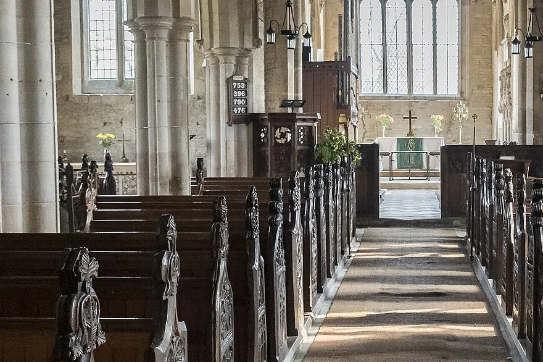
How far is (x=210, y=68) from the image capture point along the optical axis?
13.2 m

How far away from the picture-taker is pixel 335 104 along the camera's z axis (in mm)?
17432

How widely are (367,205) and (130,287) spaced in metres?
9.92

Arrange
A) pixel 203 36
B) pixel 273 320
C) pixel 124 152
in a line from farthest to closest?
pixel 124 152
pixel 203 36
pixel 273 320

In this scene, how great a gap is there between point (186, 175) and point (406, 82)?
1588 cm

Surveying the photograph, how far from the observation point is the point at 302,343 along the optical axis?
208 inches

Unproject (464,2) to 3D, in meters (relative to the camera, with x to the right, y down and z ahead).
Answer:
(5.59, -5.19, 23.62)

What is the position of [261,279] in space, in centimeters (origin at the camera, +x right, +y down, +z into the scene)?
(-4, 47, 410)

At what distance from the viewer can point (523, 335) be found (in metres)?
5.03

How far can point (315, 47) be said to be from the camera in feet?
69.7

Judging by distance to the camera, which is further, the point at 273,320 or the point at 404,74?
the point at 404,74

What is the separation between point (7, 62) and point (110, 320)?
11.7 feet

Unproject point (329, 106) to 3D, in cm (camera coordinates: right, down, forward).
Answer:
(122, -156, 1747)

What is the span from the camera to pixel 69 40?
16.8 m

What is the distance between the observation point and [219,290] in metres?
3.38

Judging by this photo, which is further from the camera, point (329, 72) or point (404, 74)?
point (404, 74)

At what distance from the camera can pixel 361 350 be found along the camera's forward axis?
5067mm

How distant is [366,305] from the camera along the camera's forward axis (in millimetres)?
6419

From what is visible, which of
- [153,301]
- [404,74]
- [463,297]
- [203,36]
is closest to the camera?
[153,301]

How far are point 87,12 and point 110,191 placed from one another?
9.01 meters

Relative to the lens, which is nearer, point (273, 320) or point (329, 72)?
point (273, 320)

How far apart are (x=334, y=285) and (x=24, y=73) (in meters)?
3.09

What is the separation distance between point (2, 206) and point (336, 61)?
43.5 ft
